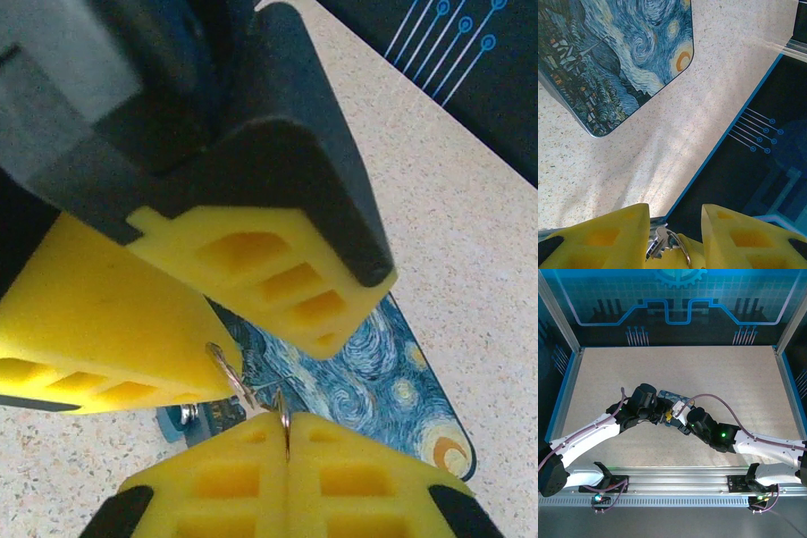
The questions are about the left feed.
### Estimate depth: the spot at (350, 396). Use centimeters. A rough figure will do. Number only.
22

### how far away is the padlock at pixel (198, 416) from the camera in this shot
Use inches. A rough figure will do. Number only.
8

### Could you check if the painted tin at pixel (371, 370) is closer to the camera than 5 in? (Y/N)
N

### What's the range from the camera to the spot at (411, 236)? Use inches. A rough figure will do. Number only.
16

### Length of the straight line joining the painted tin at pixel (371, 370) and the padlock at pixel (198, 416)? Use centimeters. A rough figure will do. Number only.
9

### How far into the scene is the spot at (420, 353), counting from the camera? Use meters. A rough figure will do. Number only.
0.25

